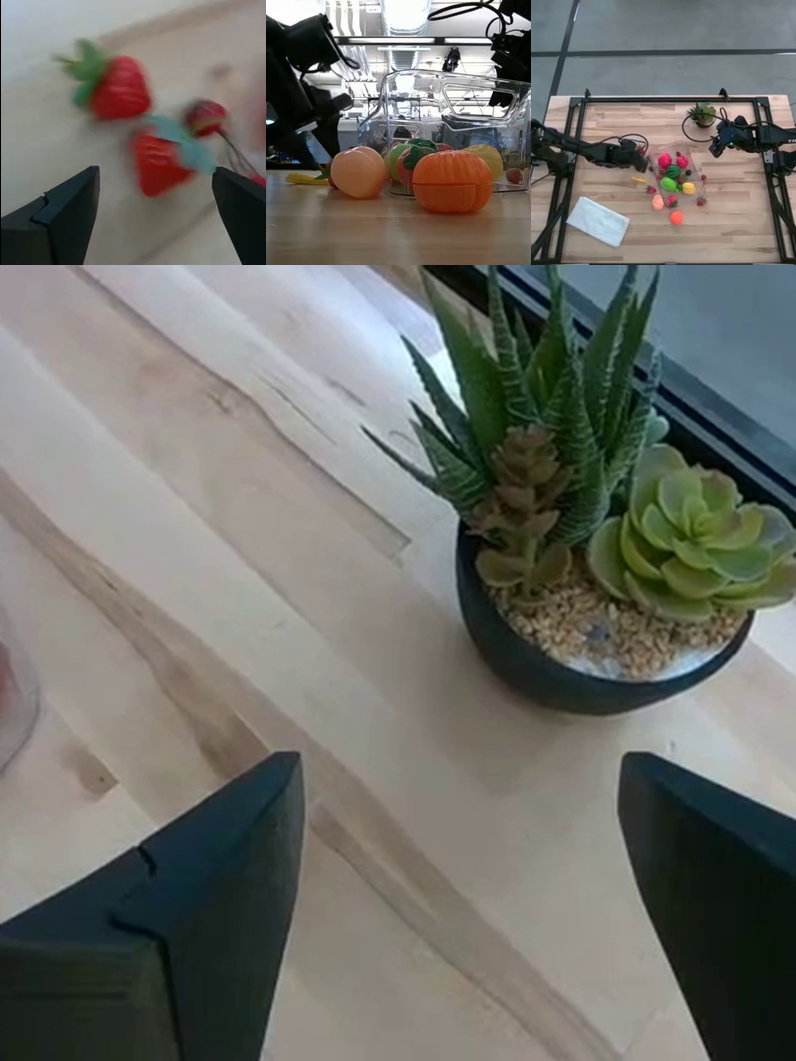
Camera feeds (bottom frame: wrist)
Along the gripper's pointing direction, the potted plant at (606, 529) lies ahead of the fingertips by 128 millimetres.
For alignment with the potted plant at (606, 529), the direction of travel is right.
